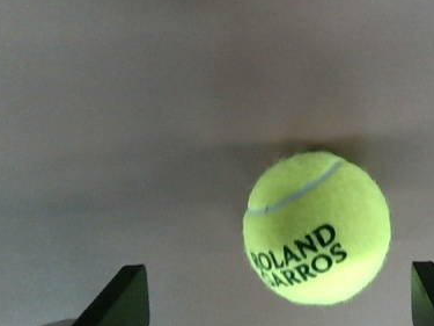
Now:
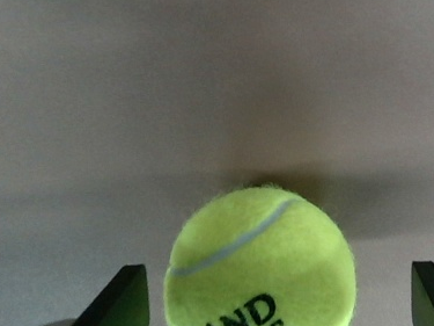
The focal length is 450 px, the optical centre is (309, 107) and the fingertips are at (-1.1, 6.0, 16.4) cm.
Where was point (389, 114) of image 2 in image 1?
[412, 92]
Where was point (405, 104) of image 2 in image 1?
[425, 84]
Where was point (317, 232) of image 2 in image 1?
[363, 183]
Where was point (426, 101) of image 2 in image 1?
out of view
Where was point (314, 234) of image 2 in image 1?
[361, 185]
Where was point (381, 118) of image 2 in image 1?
[406, 96]
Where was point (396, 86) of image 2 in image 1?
[416, 68]
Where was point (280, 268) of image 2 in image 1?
[338, 207]
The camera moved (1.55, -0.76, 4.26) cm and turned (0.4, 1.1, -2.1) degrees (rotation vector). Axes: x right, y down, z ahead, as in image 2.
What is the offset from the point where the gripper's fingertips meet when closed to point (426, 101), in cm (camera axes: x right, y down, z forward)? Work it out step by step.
Match in image 1: out of view, so can't triangulate
Estimated depth ≈ 16.5 cm
Right of the camera = (x − centre x) × depth ÷ focal length = (426 − 309) × 16.5 ÷ 450 = 4.3 cm
Down from the camera = (y − centre y) × depth ÷ focal length = (101 − 107) × 16.5 ÷ 450 = -0.2 cm
From the fingertips = (right, down, depth) − fingertips = (4.3, -0.2, 16.5) − (-1.1, 6.0, 16.4) = (5.4, -6.2, 0.1) cm
If I closed now, would that point be between the fingertips? no
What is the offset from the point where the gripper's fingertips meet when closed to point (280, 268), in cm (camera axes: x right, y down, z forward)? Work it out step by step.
Match in image 1: (338, 207)
Lens distortion: small
With the camera's turn undone = (338, 207) rotated by (-0.4, -1.1, 2.1) degrees = (326, 211)
Parallax in y = 211 − 268 = -57 px
Pixels from centre = 211 − 107 = 104 px
Depth = (focal length × move down − pixels from centre × move ahead) ÷ parallax = (450 × (-0.76) − 104 × 4.26) ÷ (-57) = (-342 − 443.04) ÷ (-57) = -785.04 ÷ (-57) = 13.8 cm
Right of the camera = (x − centre x) × depth ÷ focal length = (280 − 309) × 13.8 ÷ 450 = -0.9 cm
Down from the camera = (y − centre y) × depth ÷ focal length = (268 − 107) × 13.8 ÷ 450 = 4.9 cm
From the fingertips = (right, down, depth) − fingertips = (-0.9, 4.9, 13.8) − (-1.1, 6.0, 16.4) = (0.2, -1.1, -2.6) cm
If I closed now, would that point be between the fingertips? maybe
